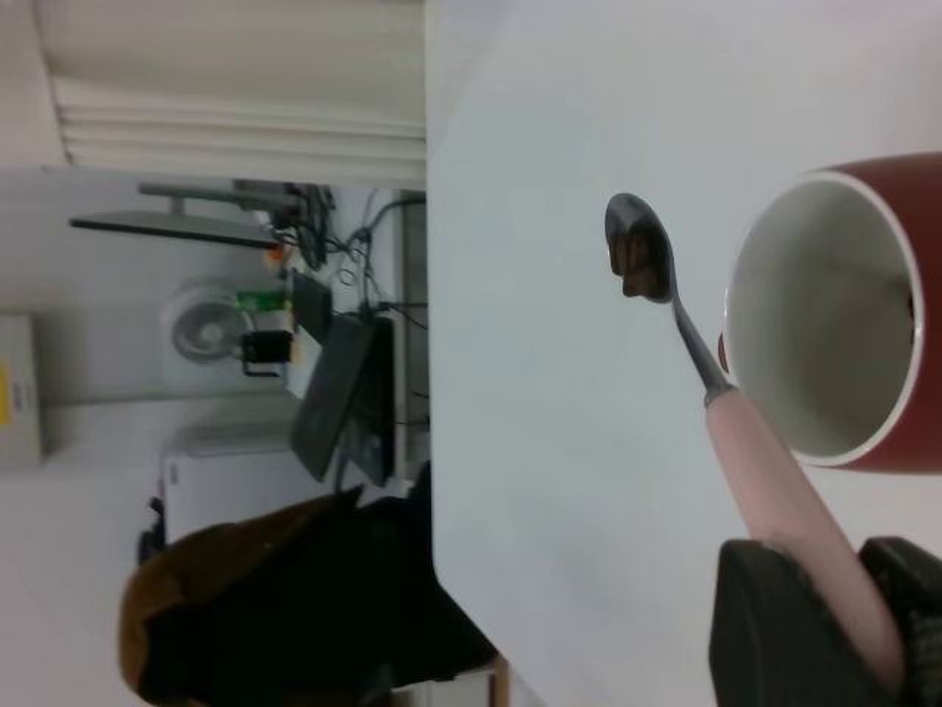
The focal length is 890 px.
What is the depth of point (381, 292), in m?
1.352
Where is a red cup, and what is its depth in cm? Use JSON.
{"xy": [832, 335], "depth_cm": 27.4}
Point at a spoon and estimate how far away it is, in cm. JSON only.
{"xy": [783, 511], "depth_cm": 12.4}
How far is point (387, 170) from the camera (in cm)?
87.2
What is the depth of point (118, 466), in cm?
271.3
